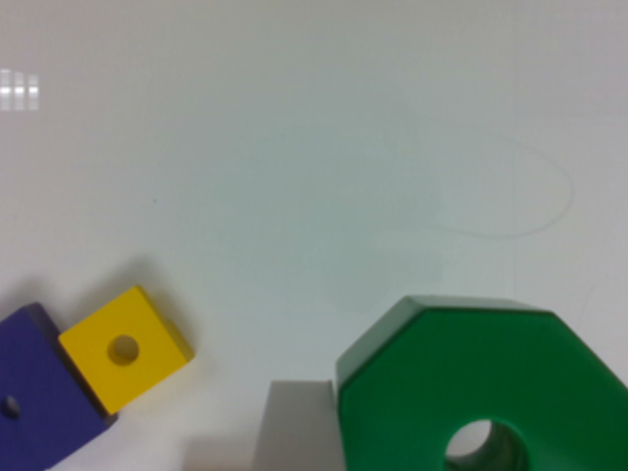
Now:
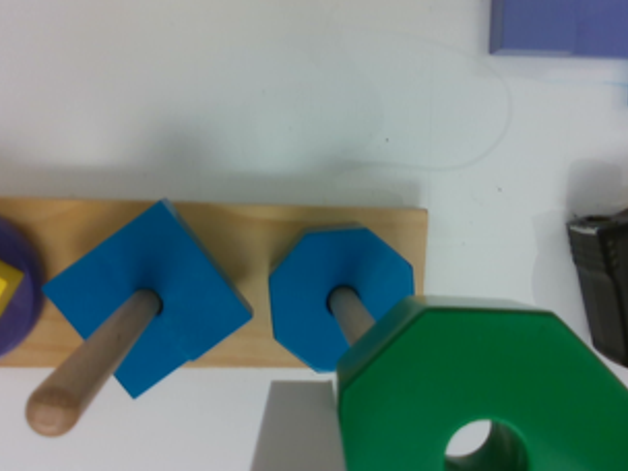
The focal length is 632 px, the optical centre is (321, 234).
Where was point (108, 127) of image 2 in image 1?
hidden
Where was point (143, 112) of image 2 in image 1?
hidden
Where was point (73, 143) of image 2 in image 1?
hidden
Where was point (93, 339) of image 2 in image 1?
out of view
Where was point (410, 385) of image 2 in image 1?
moved
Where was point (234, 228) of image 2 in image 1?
out of view
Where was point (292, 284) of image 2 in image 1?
out of view
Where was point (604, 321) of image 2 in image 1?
out of view
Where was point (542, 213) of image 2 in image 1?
out of view
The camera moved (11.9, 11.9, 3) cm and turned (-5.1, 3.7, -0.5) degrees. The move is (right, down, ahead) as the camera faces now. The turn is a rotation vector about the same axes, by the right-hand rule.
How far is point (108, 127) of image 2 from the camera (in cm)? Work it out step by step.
Match in image 1: hidden, so can't triangulate
Depth: about 33.3 cm
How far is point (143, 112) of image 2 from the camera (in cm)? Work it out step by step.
Match in image 1: hidden, so can't triangulate
Depth: about 33.4 cm
